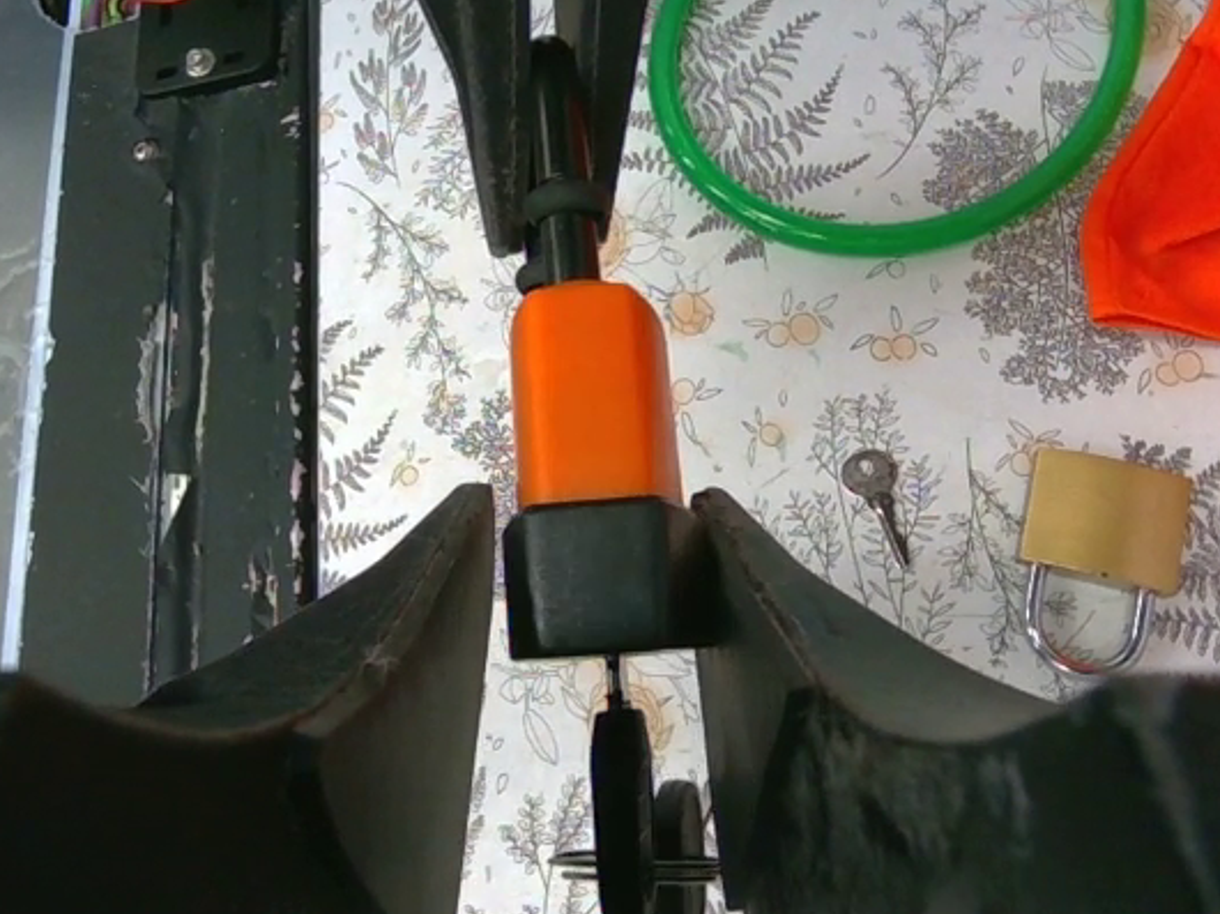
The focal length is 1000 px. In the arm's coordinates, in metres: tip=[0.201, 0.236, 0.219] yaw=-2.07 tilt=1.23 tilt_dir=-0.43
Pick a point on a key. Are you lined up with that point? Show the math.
Key: pixel (868, 470)
Spot straight below the gripper: (590, 511)
Offset right in the picture ≈ 0.057 m
Offset up in the picture ≈ 0.060 m
Picture right, in the arm's axes = (cos(yaw), sin(yaw)) = (cos(-2.07), sin(-2.07)) = (-0.479, -0.878)
Picture up, in the arm's axes = (-sin(yaw), cos(yaw)) = (0.878, -0.479)
Move = offset right × picture right + offset up × picture up = 0.057 × (-0.479, -0.878) + 0.060 × (0.878, -0.479) = (0.025, -0.079) m
Goal = tip + move = (0.201, 0.236) + (0.025, -0.079) = (0.226, 0.157) m
Distance to move = √(0.025² + (-0.079)²) = 0.083 m
Lined up (within 0.02 m)? 0.083 ≥ 0.02, so no
